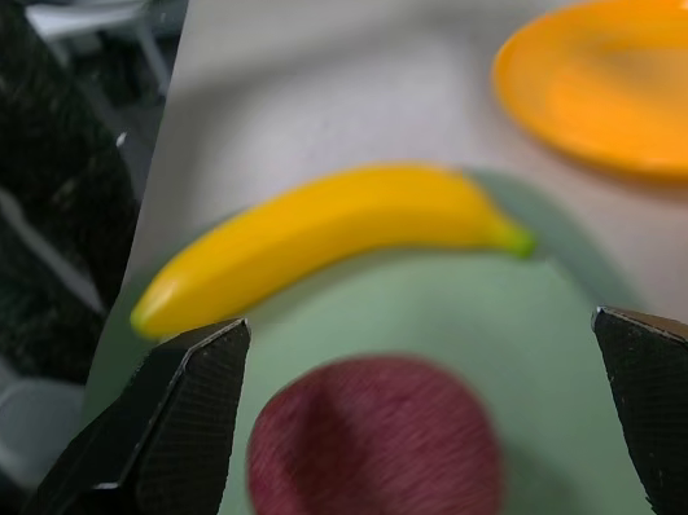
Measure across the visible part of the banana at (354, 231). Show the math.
Physical size ≈ 13.4 cm
Endpoints: (157, 275), (488, 202)
Size in pixels = √((488 − 157)² + (275 − 202)²) = 339 px
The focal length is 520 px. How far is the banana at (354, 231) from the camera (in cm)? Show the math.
Distance from the camera = focal length × physical size ÷ size in pixels = 520 × 13.4 ÷ 339 = 20.6 cm
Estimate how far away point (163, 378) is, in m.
0.07
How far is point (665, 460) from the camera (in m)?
0.08
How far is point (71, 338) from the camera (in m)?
0.73
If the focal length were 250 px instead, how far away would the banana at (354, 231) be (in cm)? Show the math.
Distance from the camera = focal length × physical size ÷ size in pixels = 250 × 13.4 ÷ 339 = 9.9 cm
